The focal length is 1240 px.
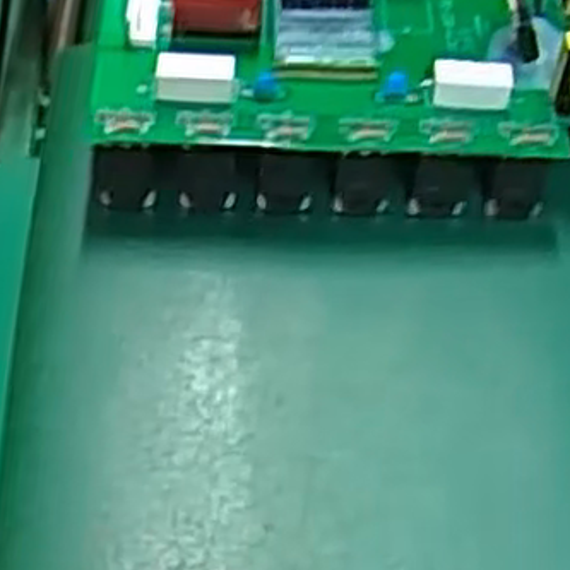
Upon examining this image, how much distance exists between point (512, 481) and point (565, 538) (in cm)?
2.0

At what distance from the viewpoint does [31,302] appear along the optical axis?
0.343 m

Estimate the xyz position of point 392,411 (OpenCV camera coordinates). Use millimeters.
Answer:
(28, 34, 328)

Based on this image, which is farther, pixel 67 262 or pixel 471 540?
pixel 67 262

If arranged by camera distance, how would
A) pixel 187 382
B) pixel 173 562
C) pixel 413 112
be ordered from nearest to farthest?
1. pixel 173 562
2. pixel 187 382
3. pixel 413 112

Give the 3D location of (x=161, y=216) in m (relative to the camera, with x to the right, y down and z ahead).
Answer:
(-0.037, -0.020, 0.368)

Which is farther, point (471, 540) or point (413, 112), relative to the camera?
point (413, 112)

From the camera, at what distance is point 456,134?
35.5 centimetres

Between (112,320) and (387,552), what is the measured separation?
0.100 m

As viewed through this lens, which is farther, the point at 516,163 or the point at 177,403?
the point at 516,163

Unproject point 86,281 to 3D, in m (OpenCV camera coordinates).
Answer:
(-0.057, -0.001, 0.352)

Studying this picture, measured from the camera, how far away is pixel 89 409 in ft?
1.065

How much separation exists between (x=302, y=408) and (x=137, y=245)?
73mm

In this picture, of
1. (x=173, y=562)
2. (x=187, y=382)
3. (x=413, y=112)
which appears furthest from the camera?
(x=413, y=112)

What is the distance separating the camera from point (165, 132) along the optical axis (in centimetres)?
34.9

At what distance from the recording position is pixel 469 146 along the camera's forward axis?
1.169 ft

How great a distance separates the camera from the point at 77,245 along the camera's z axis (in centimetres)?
35.7

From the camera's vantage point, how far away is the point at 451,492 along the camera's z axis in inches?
12.37

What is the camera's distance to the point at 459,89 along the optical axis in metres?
0.359

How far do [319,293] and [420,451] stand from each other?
0.058 m

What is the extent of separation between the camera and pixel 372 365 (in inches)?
13.26

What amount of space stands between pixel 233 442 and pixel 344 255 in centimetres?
7.5
